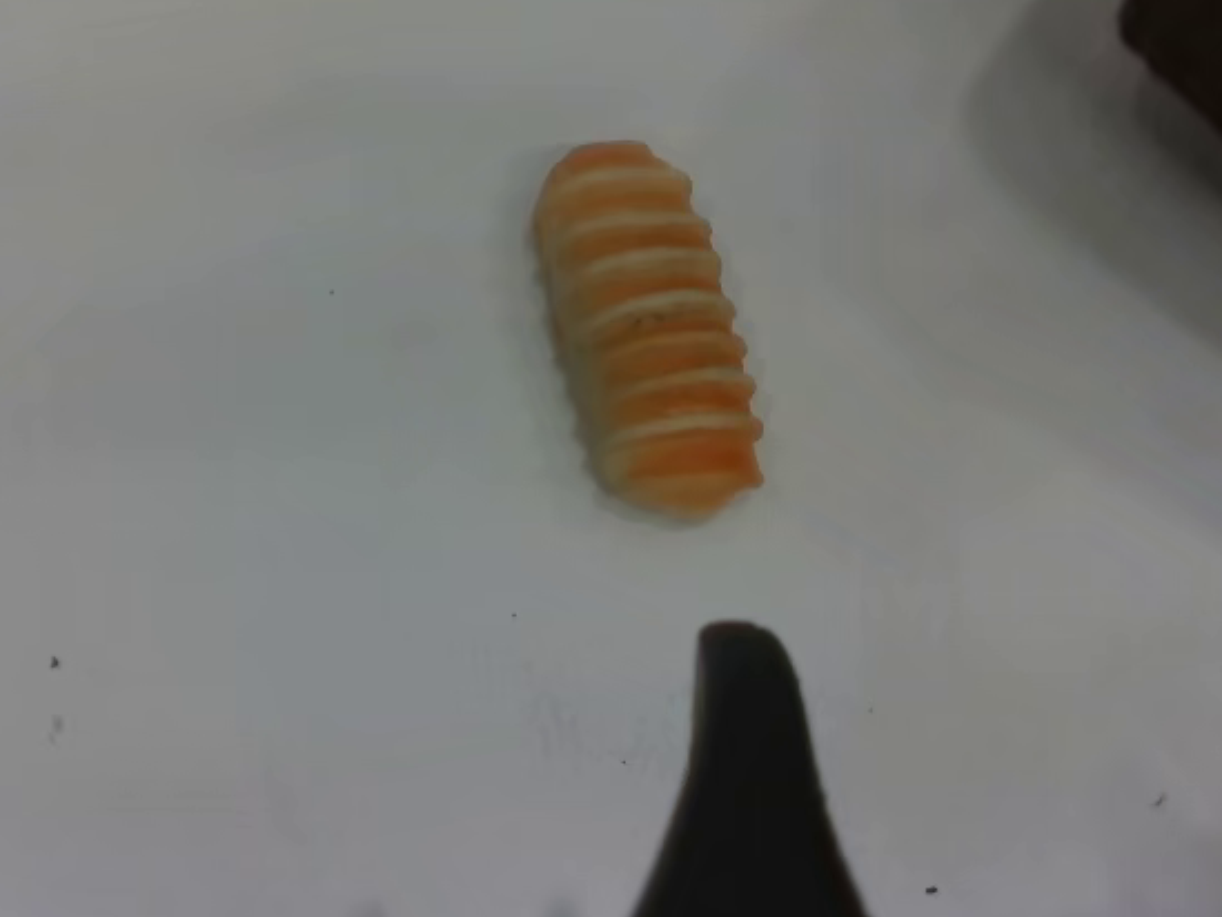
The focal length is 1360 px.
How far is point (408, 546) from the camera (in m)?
0.474
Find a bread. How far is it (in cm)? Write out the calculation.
Pixel: (651, 350)
Edges: (561, 355), (731, 304)
Span in the image = √((731 - 561)² + (355 - 304)²) = 177 px
Physical span ≈ 6.3 cm
Depth = focal length × physical span / span in the image = 1360 × 6.3 / 177 = 48.4 cm
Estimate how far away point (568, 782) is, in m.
0.448
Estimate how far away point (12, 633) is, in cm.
45.1
